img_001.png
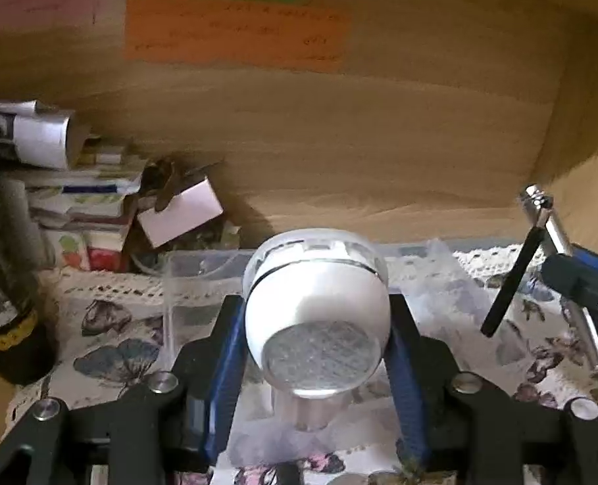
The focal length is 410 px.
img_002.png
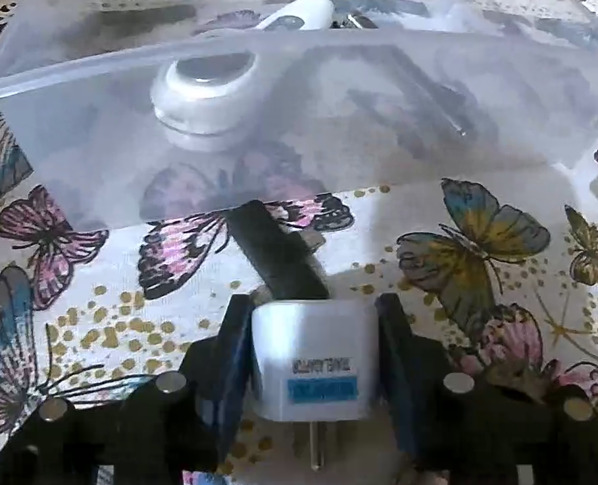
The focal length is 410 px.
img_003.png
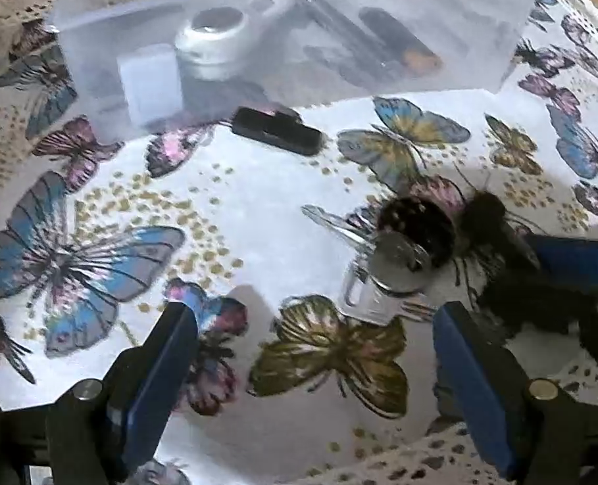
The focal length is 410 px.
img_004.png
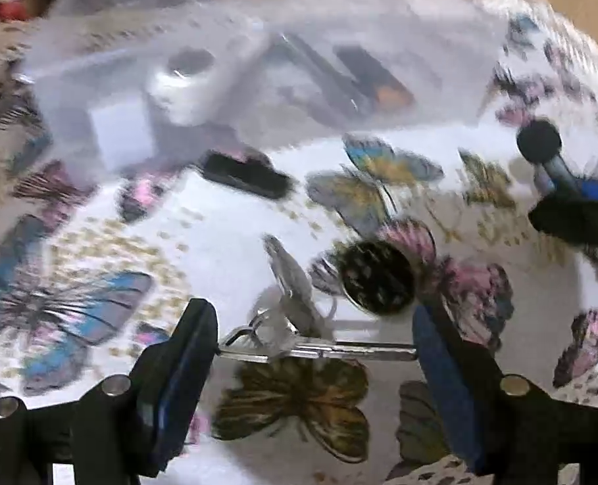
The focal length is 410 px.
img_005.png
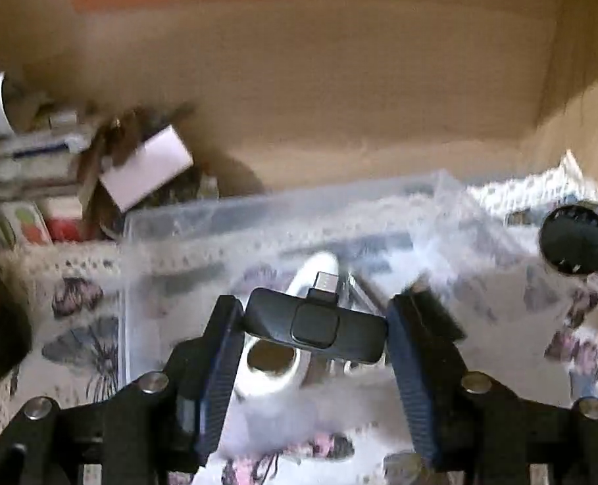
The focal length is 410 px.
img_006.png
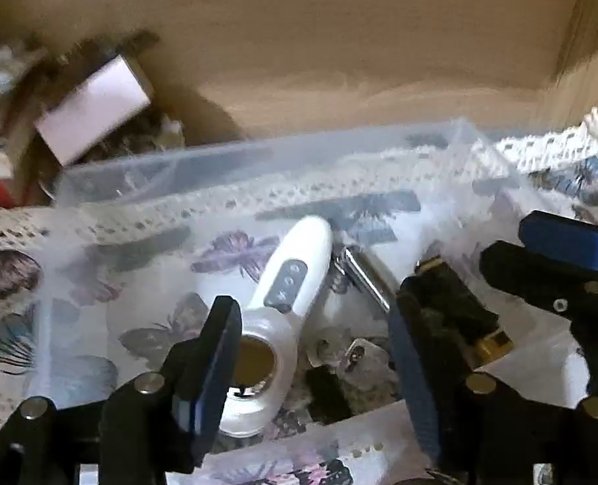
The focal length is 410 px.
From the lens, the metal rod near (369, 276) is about 23 cm away.
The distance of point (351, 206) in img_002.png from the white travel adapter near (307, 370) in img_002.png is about 8 cm.
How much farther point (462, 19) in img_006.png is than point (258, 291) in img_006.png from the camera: 9 cm.
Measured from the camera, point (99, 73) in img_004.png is 14 cm away.
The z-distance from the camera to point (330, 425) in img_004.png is 13 cm.
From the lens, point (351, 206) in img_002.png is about 15 cm away.
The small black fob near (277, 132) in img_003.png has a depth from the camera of 19 cm.
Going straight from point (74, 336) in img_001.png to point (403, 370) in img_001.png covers 31 cm.
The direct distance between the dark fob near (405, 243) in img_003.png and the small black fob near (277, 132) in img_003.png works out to 8 cm.
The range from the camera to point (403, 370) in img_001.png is 9 cm.
